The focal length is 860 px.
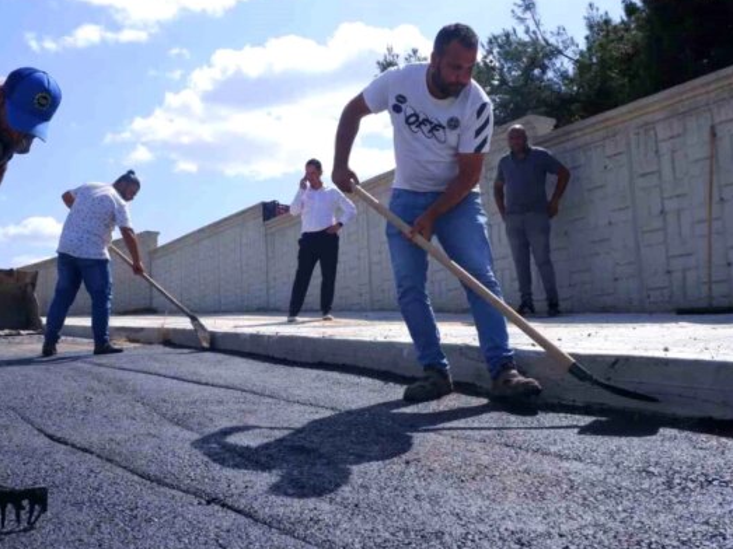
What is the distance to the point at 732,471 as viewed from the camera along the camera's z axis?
8.73 ft

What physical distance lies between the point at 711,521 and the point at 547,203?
20.1ft

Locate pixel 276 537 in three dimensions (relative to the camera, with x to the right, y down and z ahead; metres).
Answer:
(-0.22, 0.65, 2.14)

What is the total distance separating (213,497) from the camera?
2.48 meters

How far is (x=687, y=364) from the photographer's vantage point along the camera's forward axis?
11.7ft

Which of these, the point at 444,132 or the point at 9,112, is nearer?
the point at 9,112

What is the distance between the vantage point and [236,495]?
250 cm

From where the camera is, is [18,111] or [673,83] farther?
[673,83]

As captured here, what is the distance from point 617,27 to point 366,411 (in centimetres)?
1304

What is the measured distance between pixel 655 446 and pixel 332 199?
6.59m

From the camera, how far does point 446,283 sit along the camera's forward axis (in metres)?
10.3

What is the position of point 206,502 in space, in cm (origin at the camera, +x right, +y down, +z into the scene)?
(-45, 65, 244)

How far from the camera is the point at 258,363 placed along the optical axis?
6176mm

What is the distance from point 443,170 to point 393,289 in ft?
24.2

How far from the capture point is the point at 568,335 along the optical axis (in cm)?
545

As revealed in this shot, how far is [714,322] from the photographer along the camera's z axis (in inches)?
236

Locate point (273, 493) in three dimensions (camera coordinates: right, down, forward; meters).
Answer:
(-0.27, 0.64, 2.51)

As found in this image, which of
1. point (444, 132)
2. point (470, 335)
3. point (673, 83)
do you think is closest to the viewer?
point (444, 132)

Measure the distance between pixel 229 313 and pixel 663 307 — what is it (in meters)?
11.1

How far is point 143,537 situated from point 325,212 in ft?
24.0

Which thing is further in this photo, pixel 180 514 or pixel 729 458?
pixel 729 458

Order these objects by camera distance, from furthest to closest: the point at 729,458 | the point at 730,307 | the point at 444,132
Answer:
the point at 730,307 > the point at 444,132 > the point at 729,458

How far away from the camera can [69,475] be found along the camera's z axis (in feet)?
9.03
